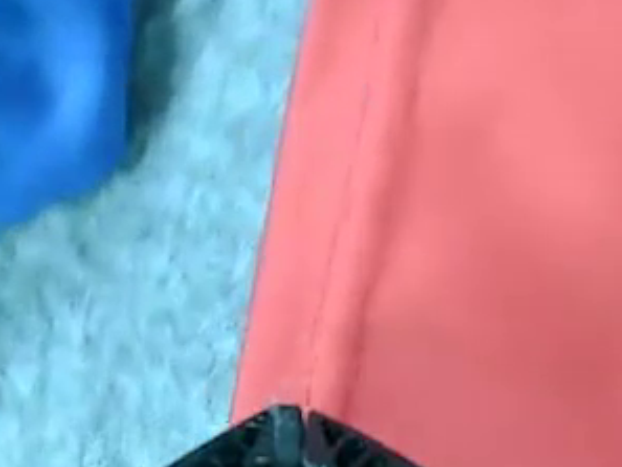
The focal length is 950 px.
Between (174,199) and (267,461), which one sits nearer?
(267,461)

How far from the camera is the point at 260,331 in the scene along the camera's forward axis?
0.150 meters

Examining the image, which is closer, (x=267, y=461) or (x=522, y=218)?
(x=267, y=461)

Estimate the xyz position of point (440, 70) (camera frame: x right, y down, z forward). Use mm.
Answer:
(20, -25, 150)

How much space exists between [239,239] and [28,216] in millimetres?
35

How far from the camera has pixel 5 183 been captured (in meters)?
0.140

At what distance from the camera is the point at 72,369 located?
0.156 meters

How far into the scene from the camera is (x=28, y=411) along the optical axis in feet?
0.512

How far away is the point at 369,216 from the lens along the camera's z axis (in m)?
0.146

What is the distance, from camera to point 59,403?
0.156 metres

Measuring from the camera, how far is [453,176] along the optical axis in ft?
0.483

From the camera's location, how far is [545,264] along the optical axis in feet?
0.476

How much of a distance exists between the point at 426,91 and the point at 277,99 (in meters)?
0.024

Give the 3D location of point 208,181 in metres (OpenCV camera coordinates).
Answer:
(-0.017, -0.008, 0.155)

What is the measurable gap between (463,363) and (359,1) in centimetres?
5.9

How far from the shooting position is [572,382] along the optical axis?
5.66 inches

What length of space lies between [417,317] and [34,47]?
68 millimetres

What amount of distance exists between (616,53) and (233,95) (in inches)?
2.40

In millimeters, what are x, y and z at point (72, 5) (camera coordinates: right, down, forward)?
(-33, -31, 133)

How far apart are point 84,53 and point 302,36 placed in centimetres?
3.5
